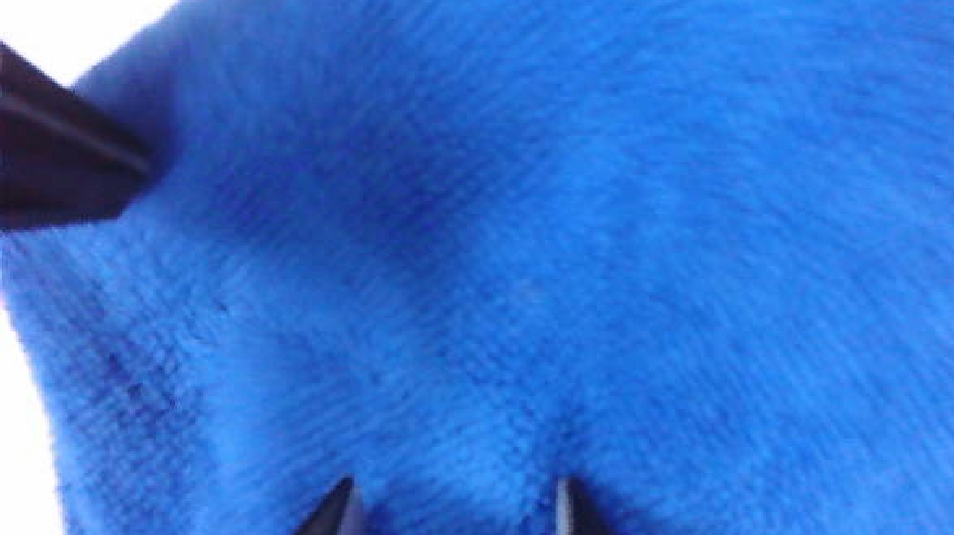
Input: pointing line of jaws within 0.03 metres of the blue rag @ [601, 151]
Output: No.
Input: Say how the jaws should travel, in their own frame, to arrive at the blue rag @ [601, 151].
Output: 0.017 metres to the right, then 0.041 metres up, then 0.015 metres forward.
